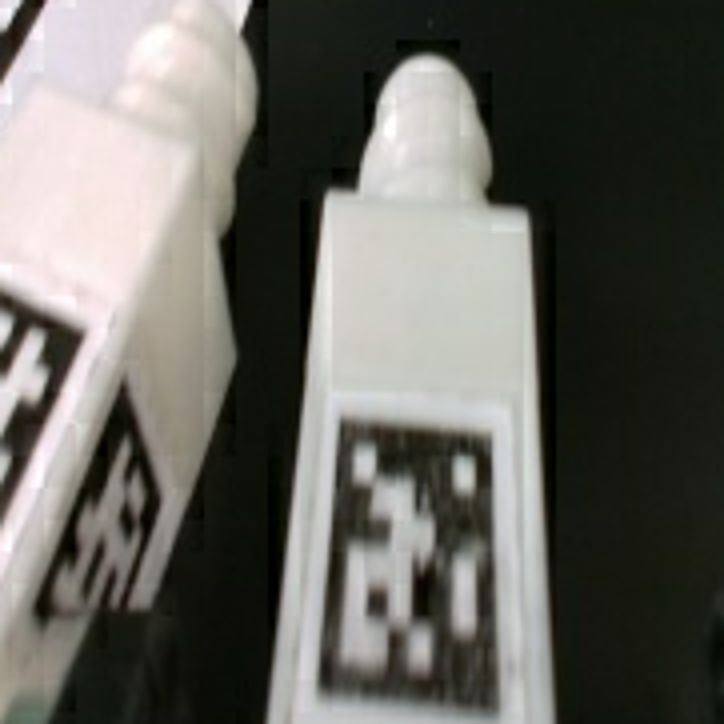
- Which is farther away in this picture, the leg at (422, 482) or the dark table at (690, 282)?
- The dark table.
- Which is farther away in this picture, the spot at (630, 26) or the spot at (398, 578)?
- The spot at (630, 26).
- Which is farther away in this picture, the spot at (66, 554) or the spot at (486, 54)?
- The spot at (486, 54).
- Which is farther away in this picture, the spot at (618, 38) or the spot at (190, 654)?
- The spot at (618, 38).
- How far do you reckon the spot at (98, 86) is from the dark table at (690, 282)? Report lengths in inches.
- 5 inches.
